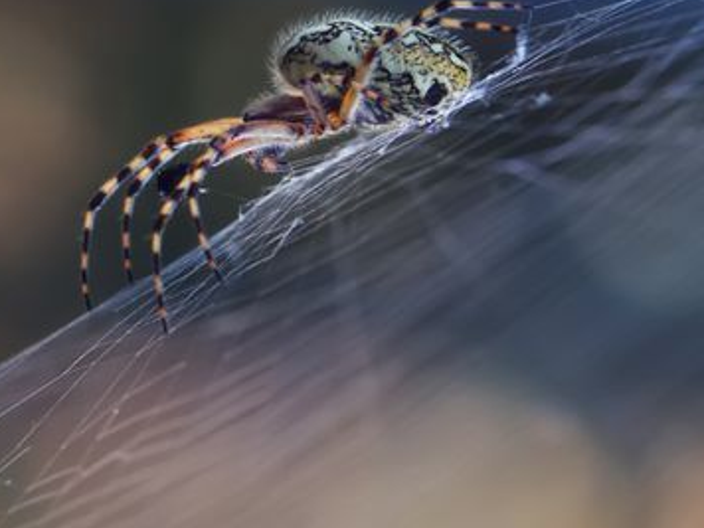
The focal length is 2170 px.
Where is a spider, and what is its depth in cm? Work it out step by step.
Pixel: (303, 113)
Edges: (82, 244), (517, 2)
Span in the image = sqrt((517 - 82)**2 + (244 - 2)**2) = 498 px
True span ~ 2.8 cm
Distance = focal length * true span / span in the image = 2170 * 2.8 / 498 = 12.2 cm
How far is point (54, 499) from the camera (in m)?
0.092
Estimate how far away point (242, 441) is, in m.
0.090
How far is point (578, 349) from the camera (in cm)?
8.9
